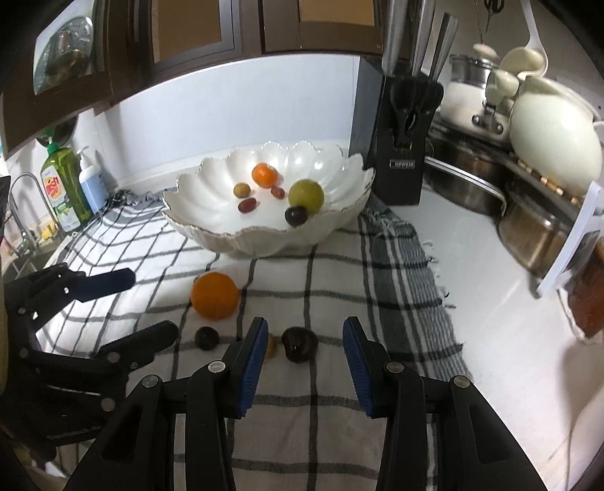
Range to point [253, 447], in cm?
12.2 cm.
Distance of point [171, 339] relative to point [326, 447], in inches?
4.9 in.
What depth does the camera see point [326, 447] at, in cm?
12.1 cm.
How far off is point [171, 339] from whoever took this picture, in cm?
12.2 cm.
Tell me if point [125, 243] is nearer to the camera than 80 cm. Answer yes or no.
Yes.
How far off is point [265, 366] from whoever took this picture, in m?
0.171 m.
